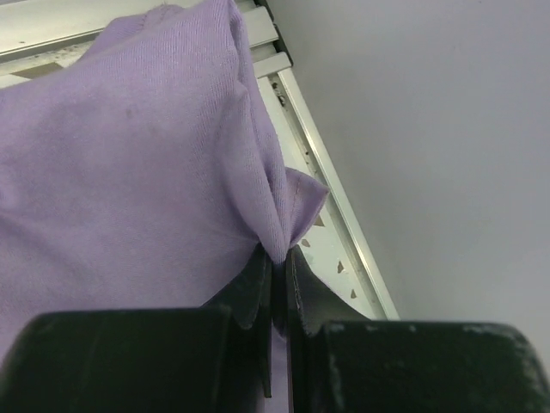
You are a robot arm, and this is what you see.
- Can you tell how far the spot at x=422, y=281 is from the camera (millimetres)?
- about 224 mm
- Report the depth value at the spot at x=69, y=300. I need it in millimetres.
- about 126 mm
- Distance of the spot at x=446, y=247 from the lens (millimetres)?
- about 196 mm
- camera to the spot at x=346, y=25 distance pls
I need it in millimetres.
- about 183 mm
